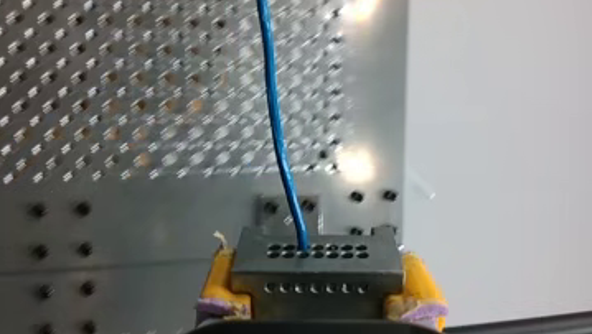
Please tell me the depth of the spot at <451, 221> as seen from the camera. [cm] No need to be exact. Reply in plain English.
It's 45cm away.
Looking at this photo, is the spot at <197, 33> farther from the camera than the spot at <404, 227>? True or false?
False.
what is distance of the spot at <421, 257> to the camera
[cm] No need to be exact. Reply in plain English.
I'd estimate 45cm.
